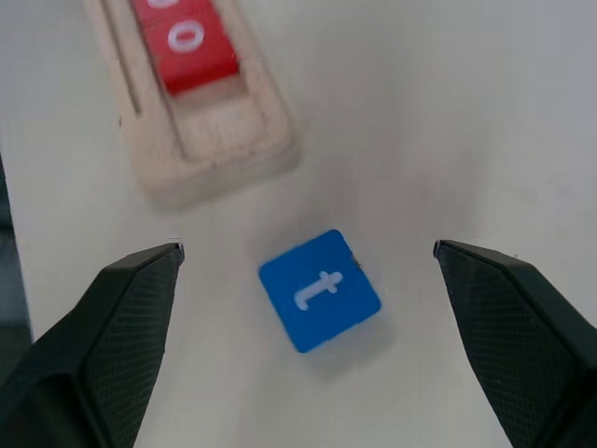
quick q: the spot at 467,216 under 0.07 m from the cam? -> no
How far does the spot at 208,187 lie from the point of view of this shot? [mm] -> Approximately 142 mm.
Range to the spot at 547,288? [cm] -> 6.8 cm from the camera.
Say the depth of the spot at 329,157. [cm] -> I'd estimate 15.0 cm.
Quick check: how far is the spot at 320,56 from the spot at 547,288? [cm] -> Roughly 13.2 cm.
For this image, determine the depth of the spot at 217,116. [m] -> Around 0.145 m.
